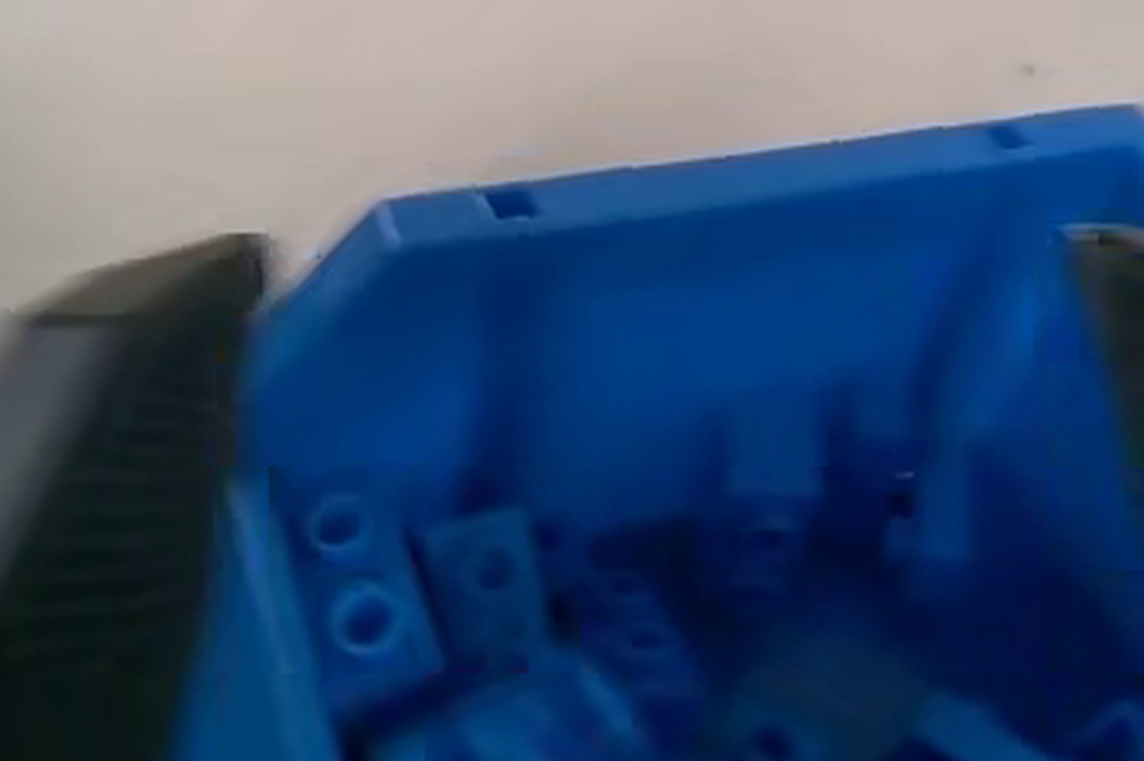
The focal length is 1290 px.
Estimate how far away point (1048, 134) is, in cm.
22.5
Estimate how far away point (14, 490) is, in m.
0.063
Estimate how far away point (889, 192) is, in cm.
21.0
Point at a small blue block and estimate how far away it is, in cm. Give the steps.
Location: (377, 642)
Edge pixels: (322, 496), (390, 699)
Size in pixels = √((390 − 322)² + (699 − 496)²) = 214 px
Real size ≈ 3.0 cm
Depth = focal length × real size ÷ size in pixels = 1290 × 3.0 ÷ 214 = 18.1 cm
